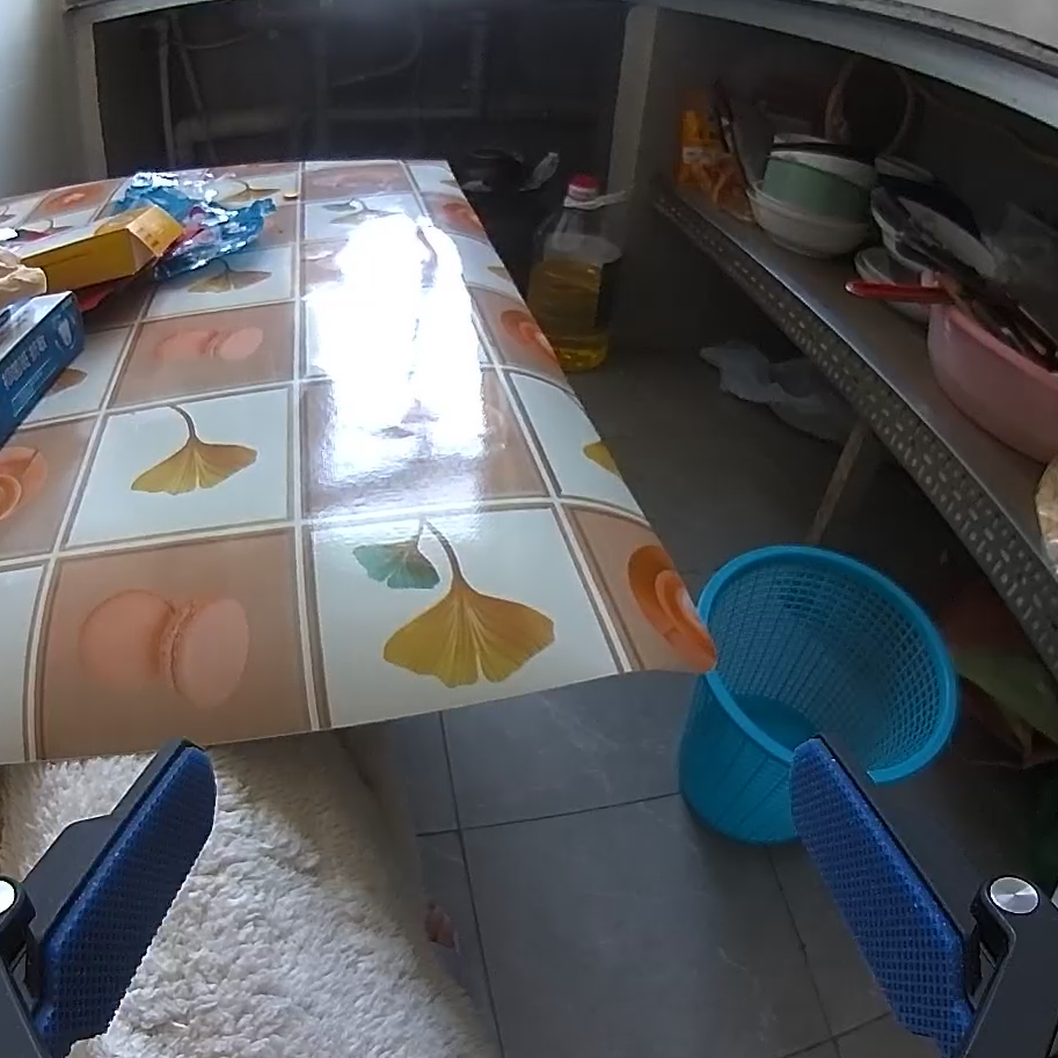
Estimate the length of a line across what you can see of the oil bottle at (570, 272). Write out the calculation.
True size ≈ 13.5 cm
Edges: (532, 268), (612, 277)
Size in the image = √((612 - 532)² + (277 - 268)²) = 81 px
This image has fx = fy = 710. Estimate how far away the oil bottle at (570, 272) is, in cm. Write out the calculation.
Depth = focal length · true size / size in the image = 710 · 13.5 / 81 = 118.3 cm
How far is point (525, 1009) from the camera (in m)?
0.518
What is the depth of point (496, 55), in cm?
123.7
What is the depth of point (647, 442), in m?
1.089
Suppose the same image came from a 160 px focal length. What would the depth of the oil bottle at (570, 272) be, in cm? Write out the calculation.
Depth = focal length · true size / size in the image = 160 · 13.5 / 81 = 26.7 cm
